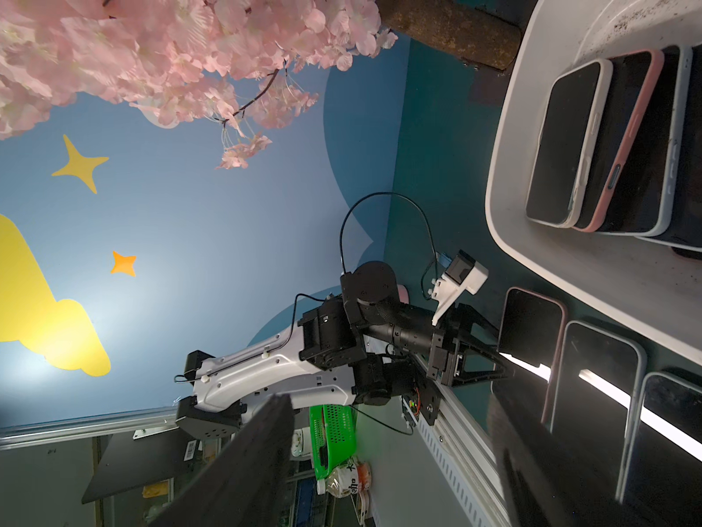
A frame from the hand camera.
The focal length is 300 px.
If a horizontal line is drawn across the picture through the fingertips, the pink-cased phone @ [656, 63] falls above it.
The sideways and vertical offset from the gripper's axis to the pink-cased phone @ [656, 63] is 8.4 inches right and 4.2 inches up.
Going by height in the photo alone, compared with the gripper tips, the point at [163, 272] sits higher.
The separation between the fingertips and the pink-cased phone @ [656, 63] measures 12.4 inches.
